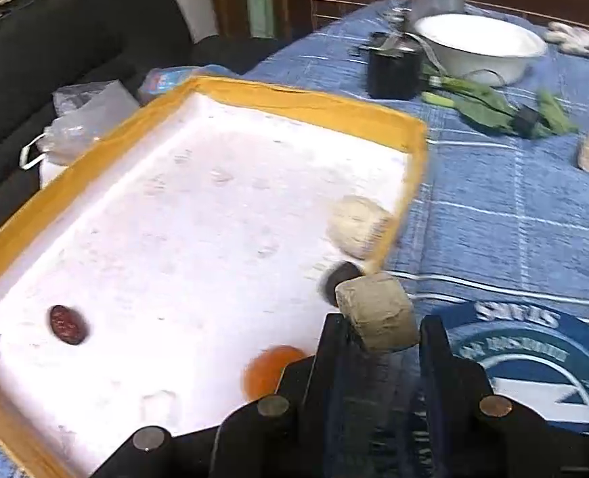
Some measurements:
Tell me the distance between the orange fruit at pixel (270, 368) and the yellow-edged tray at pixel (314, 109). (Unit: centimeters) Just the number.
22.7

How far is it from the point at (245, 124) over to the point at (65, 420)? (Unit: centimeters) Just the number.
28.0

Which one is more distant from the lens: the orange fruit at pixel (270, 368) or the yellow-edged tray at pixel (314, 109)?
yellow-edged tray

